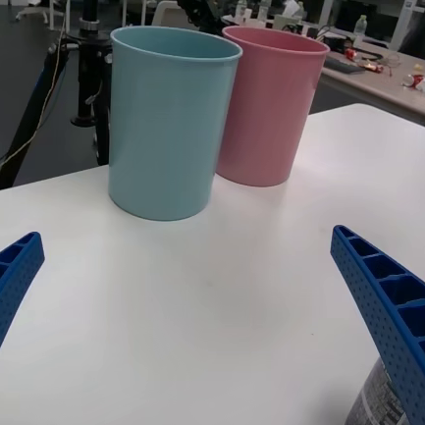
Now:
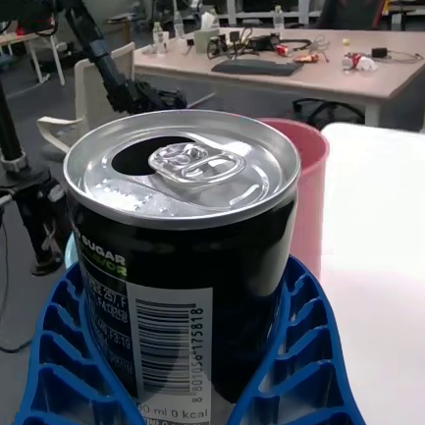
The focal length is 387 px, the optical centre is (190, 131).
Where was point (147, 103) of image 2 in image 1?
[205, 10]
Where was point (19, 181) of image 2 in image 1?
[87, 38]
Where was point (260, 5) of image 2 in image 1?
[354, 25]
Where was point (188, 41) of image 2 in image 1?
[267, 24]
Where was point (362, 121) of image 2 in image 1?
hidden
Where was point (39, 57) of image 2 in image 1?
[129, 7]
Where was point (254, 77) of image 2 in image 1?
hidden
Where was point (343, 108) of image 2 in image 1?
hidden
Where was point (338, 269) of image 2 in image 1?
[307, 175]
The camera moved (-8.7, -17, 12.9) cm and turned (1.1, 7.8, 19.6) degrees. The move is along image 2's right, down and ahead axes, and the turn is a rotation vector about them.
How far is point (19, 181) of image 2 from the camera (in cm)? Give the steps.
In image 1: (87, 38)
Lens distortion: small
Without the rotation = (87, 38) rotated by (-1.1, -7.8, -19.6) degrees = (4, 92)
Disparity in y = 92 - 181 = -89 px
Pixels from centre = 92 - 131 = -39 px
Depth = (focal length * move down - pixels from centre * move ahead) / disparity = (387 * (-17) - (-39) * 12.9) / (-89) = (-6579 - (-503.1)) / (-89) = -6075.9 / (-89) = 68.3 cm
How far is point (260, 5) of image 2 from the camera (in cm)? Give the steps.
In image 1: (354, 25)
Lens distortion: small
Without the rotation = (354, 25) rotated by (-1.1, -7.8, -19.6) degrees = (254, -1)
Disparity in x = 254 - 260 = -6 px, too small to triangulate
Depth: about 737.9 cm
